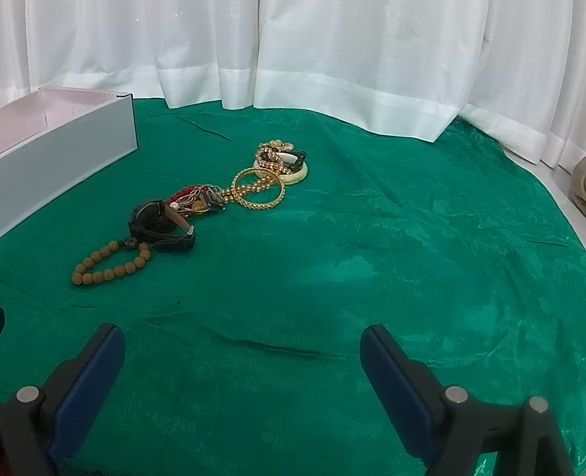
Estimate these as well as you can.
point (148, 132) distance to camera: 540 mm.
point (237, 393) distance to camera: 212 mm.
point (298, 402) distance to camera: 213 mm.
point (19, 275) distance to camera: 251 mm.
